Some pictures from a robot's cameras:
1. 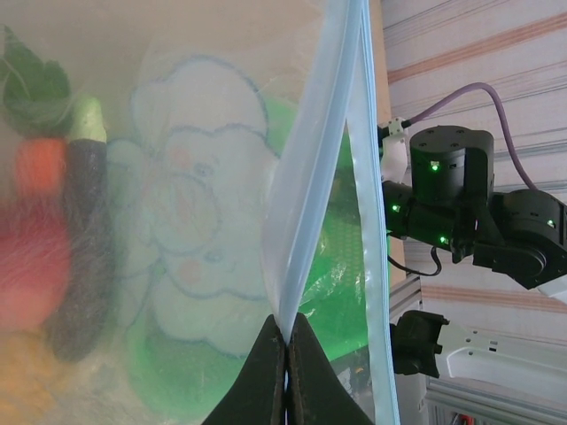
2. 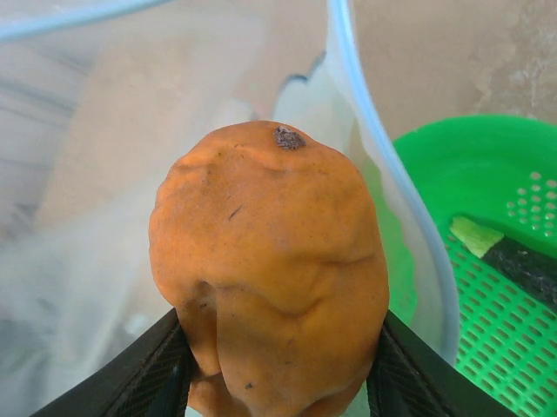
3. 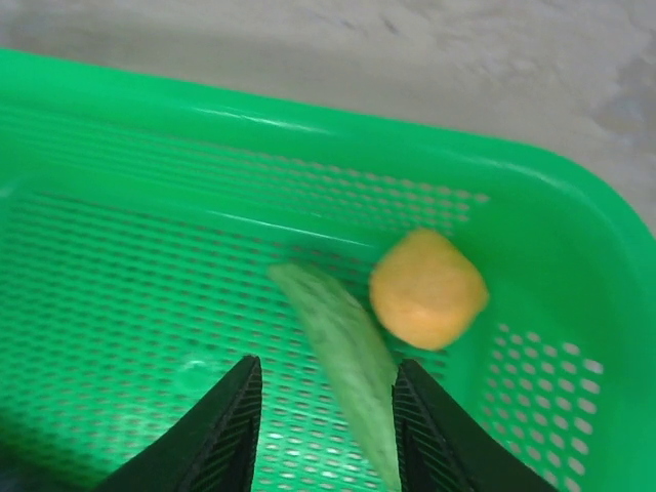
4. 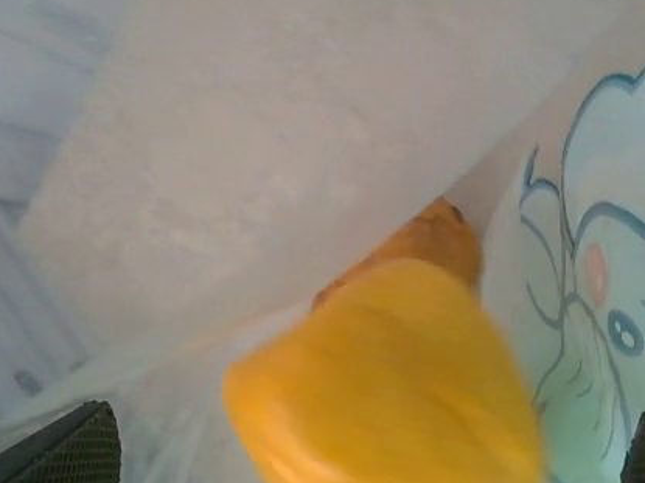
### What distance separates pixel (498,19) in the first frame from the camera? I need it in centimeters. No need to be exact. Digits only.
68

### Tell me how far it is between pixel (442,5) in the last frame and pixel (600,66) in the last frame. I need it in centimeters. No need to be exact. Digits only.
10

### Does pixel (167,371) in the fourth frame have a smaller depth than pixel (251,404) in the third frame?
no

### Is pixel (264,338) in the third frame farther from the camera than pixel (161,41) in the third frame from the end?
no

